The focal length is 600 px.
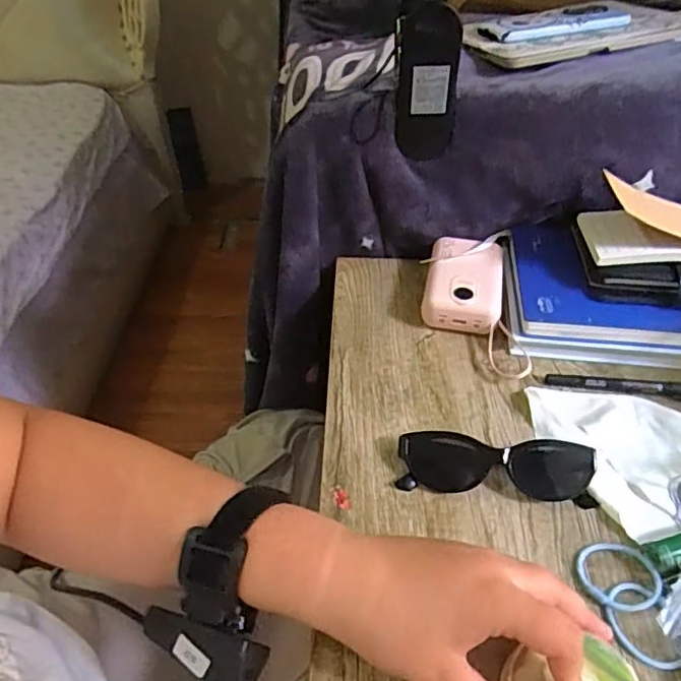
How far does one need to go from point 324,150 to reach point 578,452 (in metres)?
0.33

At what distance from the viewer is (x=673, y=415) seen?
47.0 cm

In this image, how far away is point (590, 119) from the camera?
0.52 meters

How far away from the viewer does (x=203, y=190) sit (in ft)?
6.80

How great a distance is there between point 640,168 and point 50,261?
1.10 m

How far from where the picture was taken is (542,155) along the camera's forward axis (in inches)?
21.28

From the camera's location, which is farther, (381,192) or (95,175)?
(95,175)

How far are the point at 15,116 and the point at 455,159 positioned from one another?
54.37 inches

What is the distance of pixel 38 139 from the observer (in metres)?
1.43

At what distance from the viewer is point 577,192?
56.5 centimetres

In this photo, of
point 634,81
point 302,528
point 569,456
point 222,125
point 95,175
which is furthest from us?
point 222,125

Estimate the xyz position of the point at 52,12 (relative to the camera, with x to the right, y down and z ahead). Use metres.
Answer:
(-0.727, -0.827, 1.510)

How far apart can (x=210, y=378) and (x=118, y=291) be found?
1.052ft

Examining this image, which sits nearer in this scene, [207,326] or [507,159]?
[507,159]

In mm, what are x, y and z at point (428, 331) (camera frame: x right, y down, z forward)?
(81, -8, 551)

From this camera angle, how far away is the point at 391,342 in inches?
21.41

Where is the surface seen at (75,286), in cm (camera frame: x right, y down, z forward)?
(-58.6, -12.0, 132.4)

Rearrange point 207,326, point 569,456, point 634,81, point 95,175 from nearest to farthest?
point 569,456 < point 634,81 < point 95,175 < point 207,326

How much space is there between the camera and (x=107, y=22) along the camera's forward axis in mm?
1510

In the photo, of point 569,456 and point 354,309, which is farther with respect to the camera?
point 354,309

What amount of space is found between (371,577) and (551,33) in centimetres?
63.1

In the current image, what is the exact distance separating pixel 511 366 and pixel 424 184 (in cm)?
18.9

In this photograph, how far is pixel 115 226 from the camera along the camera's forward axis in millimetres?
1481
